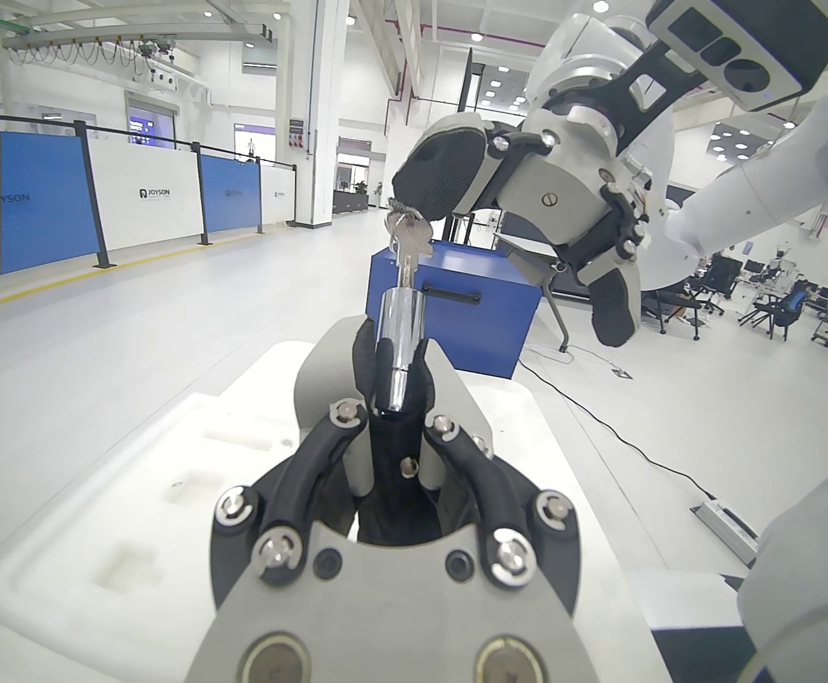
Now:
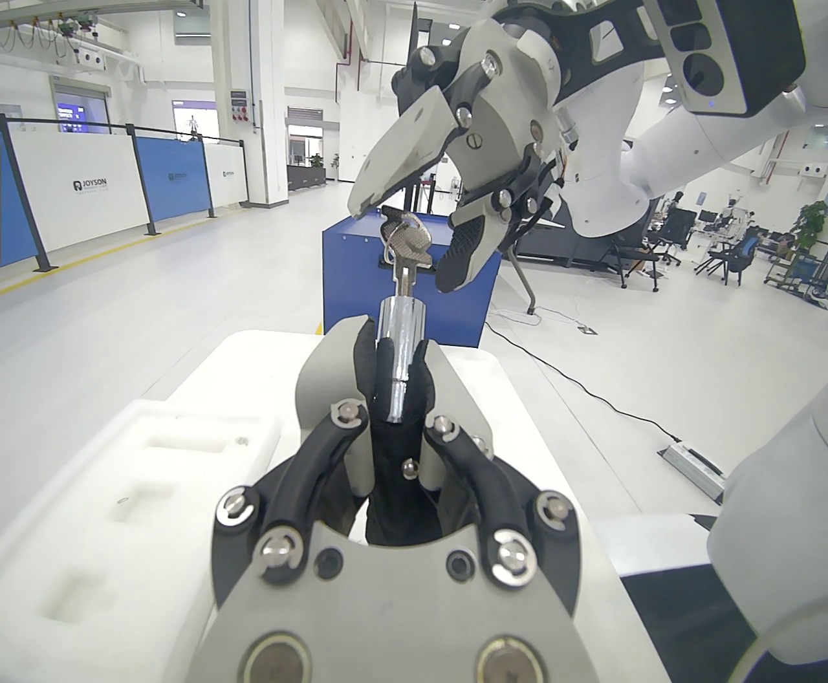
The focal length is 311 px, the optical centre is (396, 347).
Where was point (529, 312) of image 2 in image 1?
[561, 349]
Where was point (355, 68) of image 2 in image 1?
[405, 105]
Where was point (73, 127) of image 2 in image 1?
[141, 140]
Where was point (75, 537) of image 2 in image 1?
[130, 513]
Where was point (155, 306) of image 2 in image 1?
[200, 310]
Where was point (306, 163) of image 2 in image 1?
[351, 189]
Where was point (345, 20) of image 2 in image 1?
[400, 59]
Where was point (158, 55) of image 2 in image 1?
[226, 81]
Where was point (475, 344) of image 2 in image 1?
[508, 376]
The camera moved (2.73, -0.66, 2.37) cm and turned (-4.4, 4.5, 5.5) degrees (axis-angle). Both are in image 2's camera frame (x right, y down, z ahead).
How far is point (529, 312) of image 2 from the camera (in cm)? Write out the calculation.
Same point in image 1: (561, 349)
Lens distortion: small
Without the rotation = (561, 349) rotated by (4.4, -4.5, -5.5) degrees = (530, 311)
Shift in x = 530 − 529 = 1 px, too small to triangulate
Estimated depth ≈ 261.4 cm
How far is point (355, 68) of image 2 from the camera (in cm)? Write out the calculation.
Same point in image 1: (405, 105)
Lens distortion: too large to triangulate
Estimated depth ≈ 574.1 cm
